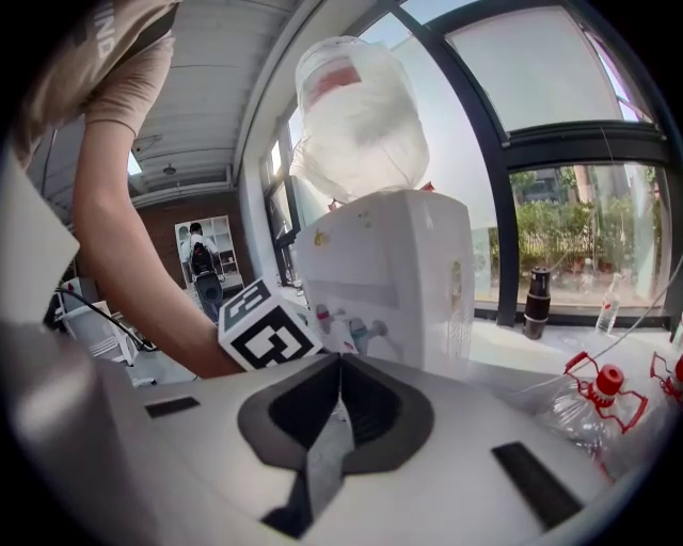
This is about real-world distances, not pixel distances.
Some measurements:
(1) From the point at (x=337, y=357), how far is the point at (x=280, y=201)?
Solution: 2.46 metres.
(2) The point at (x=280, y=201) — depth?
Solution: 2.11 metres.
(3) Find which of the point at (x=284, y=163) and the point at (x=247, y=186) lies farther from the camera.
Solution: The point at (x=247, y=186).
(4) Depth difference? the point at (x=251, y=221) vs. the point at (x=337, y=357).
Solution: 2.15 metres.
